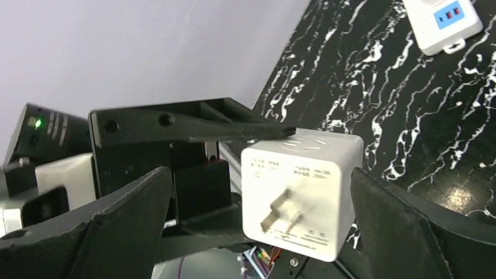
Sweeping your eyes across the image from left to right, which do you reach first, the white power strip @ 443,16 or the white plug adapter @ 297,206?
the white plug adapter

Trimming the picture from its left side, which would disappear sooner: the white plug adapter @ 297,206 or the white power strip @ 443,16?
the white plug adapter

